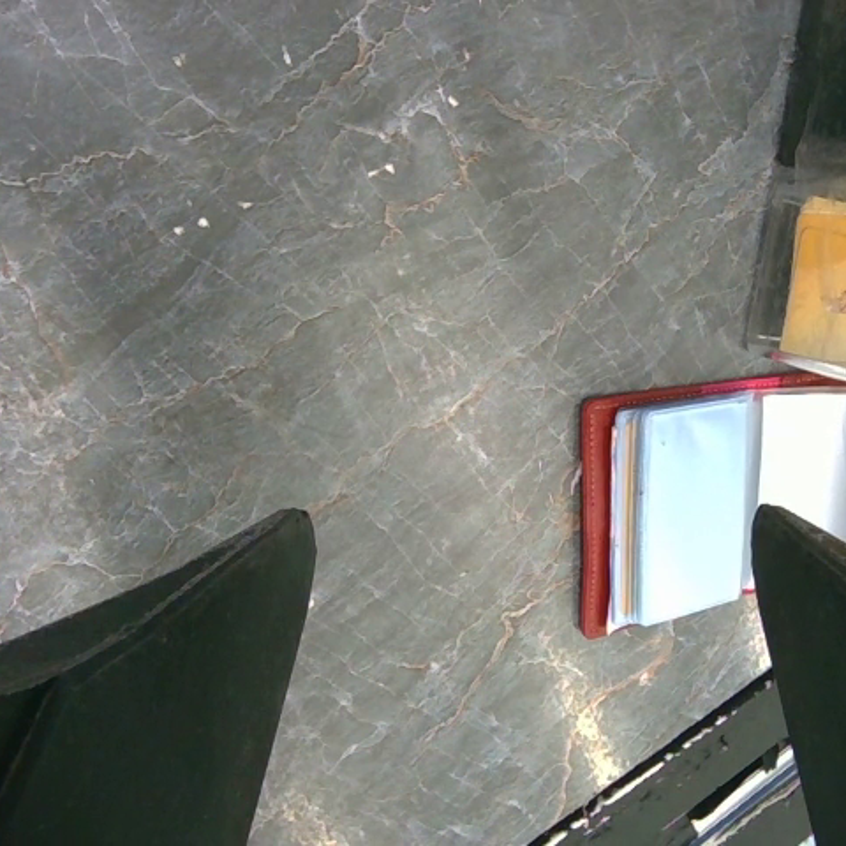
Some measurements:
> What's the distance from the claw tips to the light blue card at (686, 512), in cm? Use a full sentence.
The distance from the fingertips to the light blue card at (686, 512) is 18.2 cm.
